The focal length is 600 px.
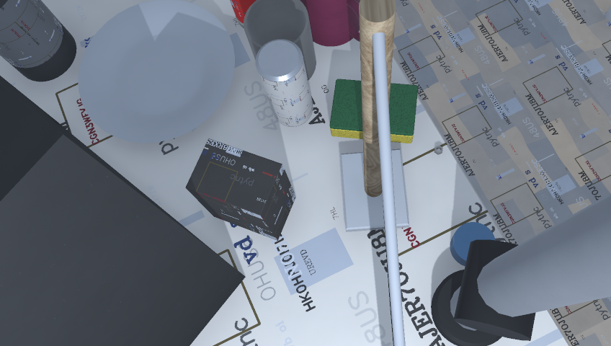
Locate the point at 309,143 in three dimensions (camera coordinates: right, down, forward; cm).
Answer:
(0.5, -3.8, 76.3)

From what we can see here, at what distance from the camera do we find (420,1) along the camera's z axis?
5.480 ft

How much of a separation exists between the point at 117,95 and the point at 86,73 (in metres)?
0.053

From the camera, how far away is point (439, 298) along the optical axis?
652mm

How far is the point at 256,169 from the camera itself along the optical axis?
0.626 metres

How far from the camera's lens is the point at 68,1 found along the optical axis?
0.874m

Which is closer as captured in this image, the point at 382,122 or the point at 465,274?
the point at 382,122

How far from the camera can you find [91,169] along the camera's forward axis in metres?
0.328

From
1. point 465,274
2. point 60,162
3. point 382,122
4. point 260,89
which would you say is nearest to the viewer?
point 60,162

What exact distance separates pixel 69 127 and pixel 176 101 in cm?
15.0

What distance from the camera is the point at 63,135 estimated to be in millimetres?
292

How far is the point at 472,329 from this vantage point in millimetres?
634

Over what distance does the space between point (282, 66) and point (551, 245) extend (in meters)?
0.387

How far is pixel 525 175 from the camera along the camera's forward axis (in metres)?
1.481

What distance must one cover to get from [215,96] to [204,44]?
87mm

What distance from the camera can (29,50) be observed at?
30.09 inches

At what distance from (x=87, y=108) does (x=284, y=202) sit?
0.306m

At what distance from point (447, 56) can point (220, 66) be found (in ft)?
3.166

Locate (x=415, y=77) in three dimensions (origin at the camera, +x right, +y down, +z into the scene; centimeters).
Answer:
(29.4, -25.6, 159.7)

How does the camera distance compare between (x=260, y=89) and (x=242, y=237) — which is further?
(x=260, y=89)

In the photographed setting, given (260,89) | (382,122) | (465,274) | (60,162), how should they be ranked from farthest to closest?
(260,89)
(465,274)
(382,122)
(60,162)

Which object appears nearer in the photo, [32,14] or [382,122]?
[382,122]

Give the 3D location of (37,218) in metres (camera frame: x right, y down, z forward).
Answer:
(-0.141, 0.024, 0.314)
